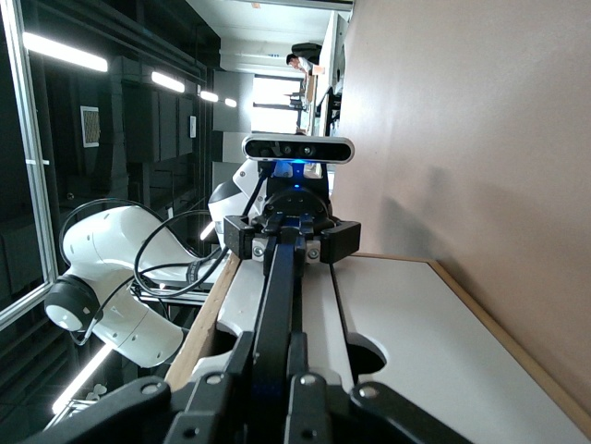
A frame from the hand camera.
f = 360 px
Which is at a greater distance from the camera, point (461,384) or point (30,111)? Point (30,111), it's more distant.
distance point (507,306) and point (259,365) Estimated: 193 mm.
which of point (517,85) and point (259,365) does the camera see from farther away Point (517,85) is more distant.
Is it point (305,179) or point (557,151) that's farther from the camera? Point (305,179) lies farther out.
